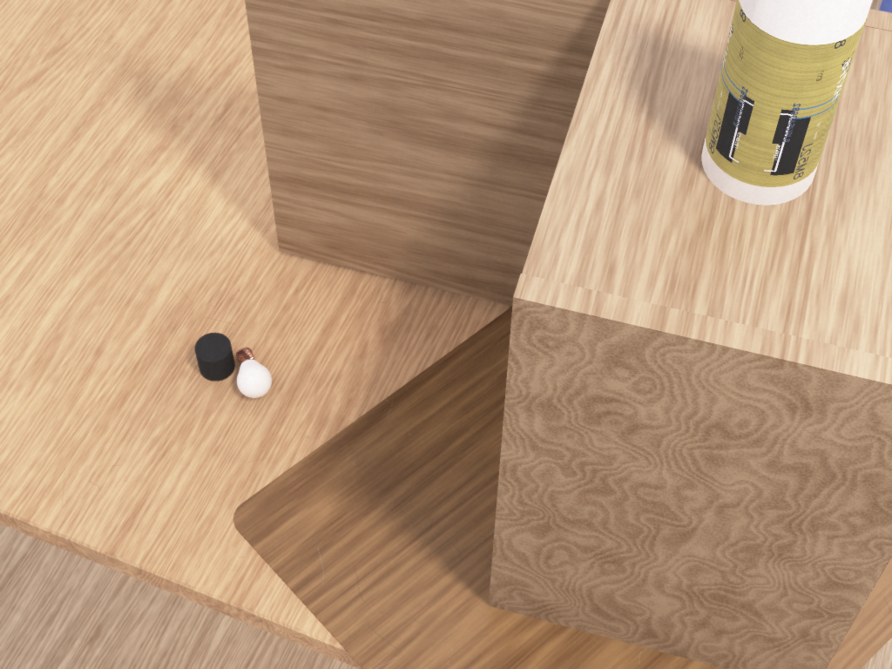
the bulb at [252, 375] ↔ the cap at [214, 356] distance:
4 centimetres
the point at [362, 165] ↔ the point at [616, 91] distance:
34 centimetres
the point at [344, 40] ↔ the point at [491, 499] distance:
37 centimetres
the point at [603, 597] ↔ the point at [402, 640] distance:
16 centimetres
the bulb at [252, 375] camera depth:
114 centimetres
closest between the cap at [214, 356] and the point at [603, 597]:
The point at [603, 597]
